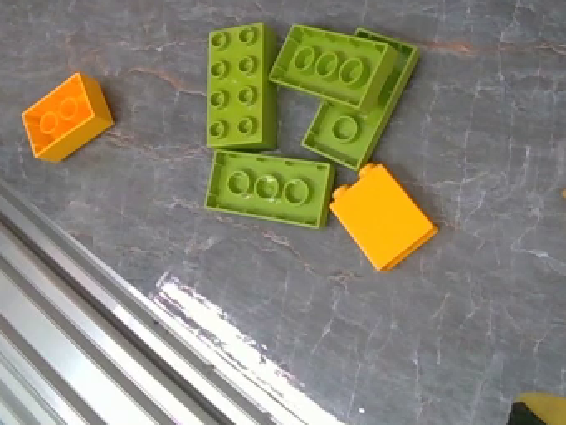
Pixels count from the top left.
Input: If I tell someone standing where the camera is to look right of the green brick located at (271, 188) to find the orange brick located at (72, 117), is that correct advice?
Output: no
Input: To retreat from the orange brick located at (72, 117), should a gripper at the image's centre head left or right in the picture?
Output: right
